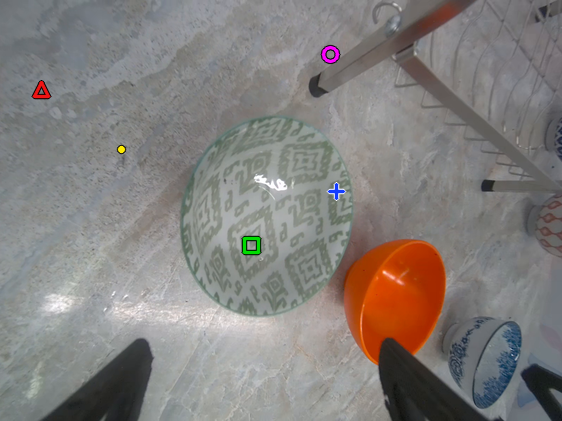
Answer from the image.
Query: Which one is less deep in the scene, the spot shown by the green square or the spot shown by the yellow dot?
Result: The spot shown by the yellow dot
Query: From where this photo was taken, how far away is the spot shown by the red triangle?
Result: Approx. 128 millimeters
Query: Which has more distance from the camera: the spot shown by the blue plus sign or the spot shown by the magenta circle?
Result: The spot shown by the magenta circle
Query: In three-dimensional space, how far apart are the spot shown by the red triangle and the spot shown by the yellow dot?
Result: Approx. 48 millimeters
